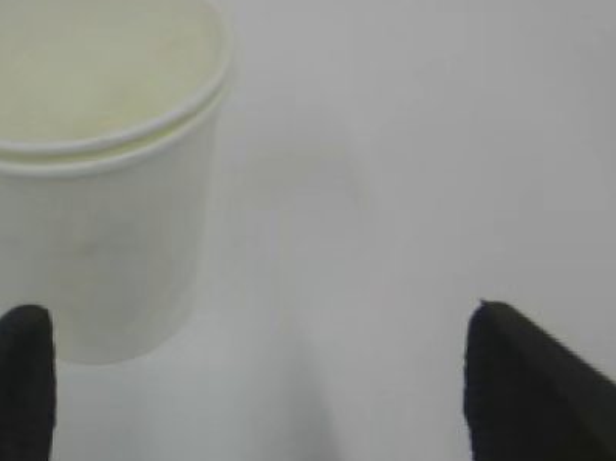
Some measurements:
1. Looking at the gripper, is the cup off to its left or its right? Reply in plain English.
Should be left.
